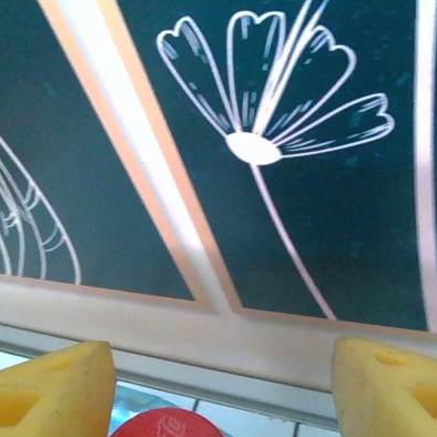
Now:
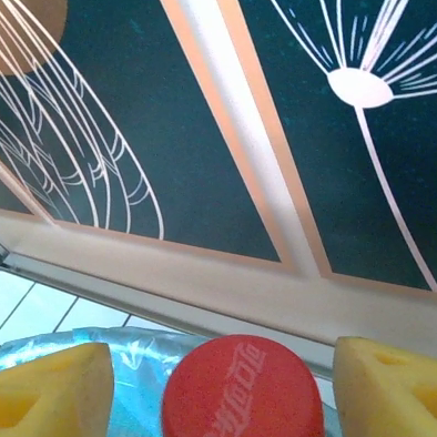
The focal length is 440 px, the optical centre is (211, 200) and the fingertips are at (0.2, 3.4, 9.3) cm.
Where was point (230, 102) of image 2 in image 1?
[141, 157]
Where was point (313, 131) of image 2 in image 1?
[217, 183]
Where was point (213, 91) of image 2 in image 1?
[125, 147]
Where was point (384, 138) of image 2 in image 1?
[277, 189]
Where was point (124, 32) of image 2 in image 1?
[38, 93]
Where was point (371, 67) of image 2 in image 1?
[261, 132]
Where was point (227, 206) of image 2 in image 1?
[142, 251]
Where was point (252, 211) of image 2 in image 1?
[165, 254]
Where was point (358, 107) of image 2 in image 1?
[253, 164]
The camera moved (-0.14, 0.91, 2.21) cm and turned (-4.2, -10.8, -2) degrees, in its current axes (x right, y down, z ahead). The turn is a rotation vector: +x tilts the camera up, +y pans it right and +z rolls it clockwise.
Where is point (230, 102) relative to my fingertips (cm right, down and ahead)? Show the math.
In image 1: (141, 157)
Lens distortion: small
Without the rotation = (141, 157) rotated by (4.2, 10.8, 2) degrees = (226, 124)
Parallax in y = 124 − 102 = 22 px
Pixels from centre = 124 − 200 = -76 px
Depth = (focal length × move down − pixels from centre × move ahead) / parallax = (440 × 0.91 − (-76) × 2.21) / 22 = (400.4 − (-167.96)) / 22 = 568.36 / 22 = 25.8 cm
Right of the camera = (x − centre x) × depth / focal length = (230 − 211) × 25.8 / 440 = 1.1 cm
Down from the camera = (y − centre y) × depth / focal length = (102 − 200) × 25.8 / 440 = -5.7 cm
From the fingertips = (right, down, depth) − fingertips = (1.1, -5.7, 25.8) − (0.2, 3.4, 9.3) = (0.9, -9.1, 16.5) cm
If I closed now, would that point be between the fingertips? no
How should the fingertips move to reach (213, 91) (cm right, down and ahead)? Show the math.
In image 1: (125, 147)
Lens distortion: small
Without the rotation = (125, 147) rotated by (4.2, 10.8, 2) degrees = (211, 114)
Parallax in y = 114 − 91 = 23 px
Pixels from centre = 114 − 200 = -86 px
Depth = (focal length × move down − pixels from centre × move ahead) / parallax = (440 × 0.91 − (-86) × 2.21) / 23 = (400.4 − (-190.06)) / 23 = 590.46 / 23 = 25.7 cm
Right of the camera = (x − centre x) × depth / focal length = (213 − 211) × 25.7 / 440 = 0.1 cm
Down from the camera = (y − centre y) × depth / focal length = (91 − 200) × 25.7 / 440 = -6.4 cm
From the fingertips = (right, down, depth) − fingertips = (0.1, -6.4, 25.7) − (0.2, 3.4, 9.3) = (-0.1, -9.8, 16.4) cm
If I closed now, would that point be between the fingertips? no
